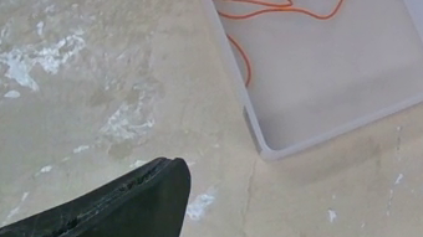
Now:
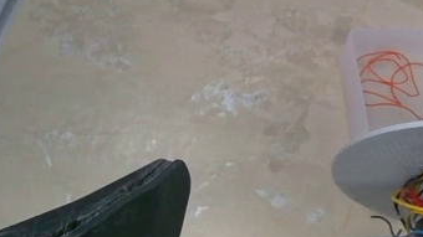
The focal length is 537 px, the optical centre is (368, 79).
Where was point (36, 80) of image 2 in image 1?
out of view
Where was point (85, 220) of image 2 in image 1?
on the gripper
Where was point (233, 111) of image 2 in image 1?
[29, 83]
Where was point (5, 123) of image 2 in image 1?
out of view
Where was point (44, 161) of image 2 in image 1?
out of view
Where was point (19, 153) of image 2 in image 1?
out of view
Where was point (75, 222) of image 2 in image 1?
on the gripper
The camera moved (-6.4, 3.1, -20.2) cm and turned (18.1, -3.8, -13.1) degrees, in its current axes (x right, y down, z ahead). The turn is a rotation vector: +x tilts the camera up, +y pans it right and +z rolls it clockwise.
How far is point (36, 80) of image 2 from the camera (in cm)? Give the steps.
Same point in image 1: out of view, so can't triangulate
Depth by eye ≈ 50.6 cm
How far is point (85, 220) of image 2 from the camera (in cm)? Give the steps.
Same point in image 1: it moves with the camera, so can't triangulate
Depth by eye ≈ 9.5 cm
